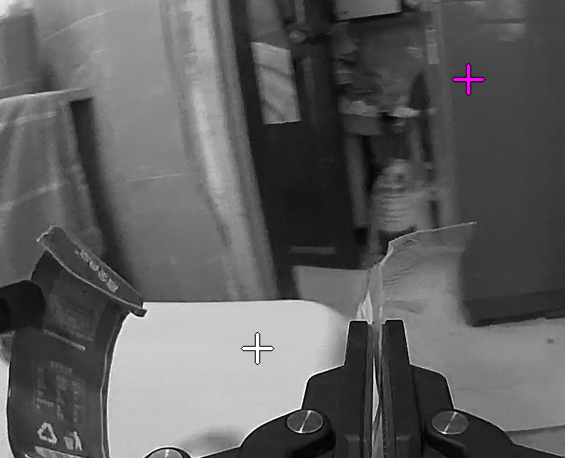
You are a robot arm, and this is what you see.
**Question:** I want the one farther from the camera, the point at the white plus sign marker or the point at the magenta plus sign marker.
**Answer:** The point at the magenta plus sign marker

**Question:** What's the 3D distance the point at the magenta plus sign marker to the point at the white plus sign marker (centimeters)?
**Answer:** About 76.9 cm

